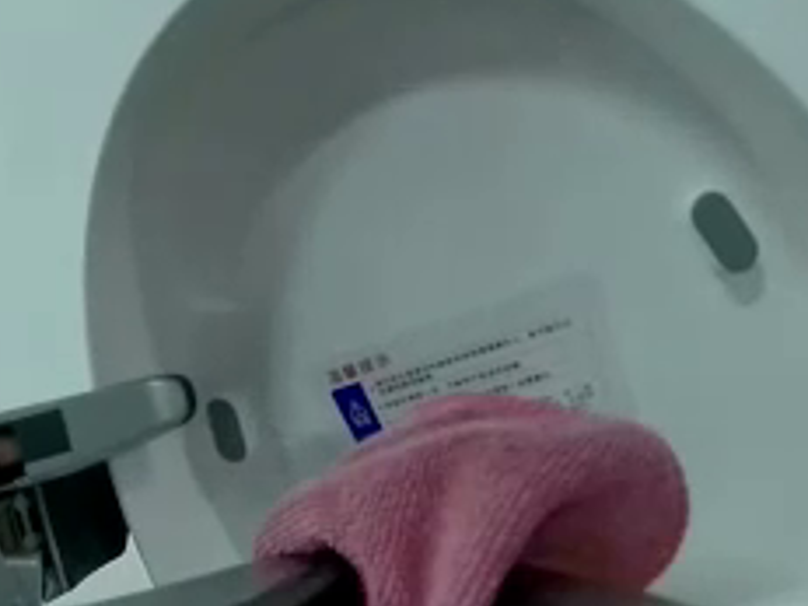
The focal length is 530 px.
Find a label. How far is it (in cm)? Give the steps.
Location: (543, 345)
Opposite edges: (334, 416), (608, 344)
Size in pixels = √((608 - 334)² + (416 - 344)²) = 283 px
Physical size ≈ 18.6 cm
Distance = focal length · physical size / size in pixels = 530 · 18.6 / 283 = 34.8 cm
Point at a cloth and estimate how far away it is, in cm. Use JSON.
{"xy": [480, 488], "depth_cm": 9.2}
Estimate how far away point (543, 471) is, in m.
0.09
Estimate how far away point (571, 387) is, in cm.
32.1
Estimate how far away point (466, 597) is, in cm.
8.4
